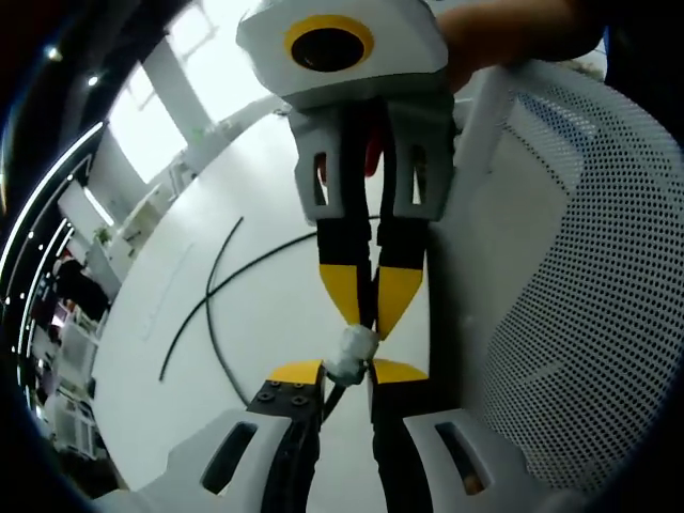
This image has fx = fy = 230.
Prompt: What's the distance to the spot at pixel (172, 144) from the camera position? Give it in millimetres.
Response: The depth is 2260 millimetres.

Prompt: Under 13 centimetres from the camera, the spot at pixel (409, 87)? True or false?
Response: true

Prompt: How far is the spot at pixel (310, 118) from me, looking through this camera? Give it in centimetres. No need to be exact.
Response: That's 10 centimetres.

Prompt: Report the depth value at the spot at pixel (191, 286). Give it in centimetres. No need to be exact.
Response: The depth is 39 centimetres.

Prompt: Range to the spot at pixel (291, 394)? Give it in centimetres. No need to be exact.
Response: About 8 centimetres from the camera.

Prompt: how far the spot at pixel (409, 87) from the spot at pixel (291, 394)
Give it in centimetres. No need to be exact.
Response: Approximately 13 centimetres.

